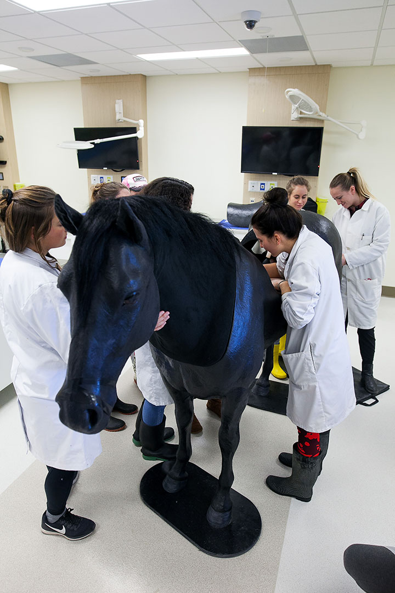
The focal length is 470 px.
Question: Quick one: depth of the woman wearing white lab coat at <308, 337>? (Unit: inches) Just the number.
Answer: 88.0

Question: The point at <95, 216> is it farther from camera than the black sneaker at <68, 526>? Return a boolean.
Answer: false

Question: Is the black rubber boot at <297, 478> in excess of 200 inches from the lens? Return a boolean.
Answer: false

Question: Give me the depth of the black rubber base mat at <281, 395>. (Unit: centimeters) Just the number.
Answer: 350.0

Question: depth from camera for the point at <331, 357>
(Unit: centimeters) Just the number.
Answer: 226.1

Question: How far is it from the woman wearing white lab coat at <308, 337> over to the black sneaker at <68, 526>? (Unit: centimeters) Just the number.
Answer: 147.3

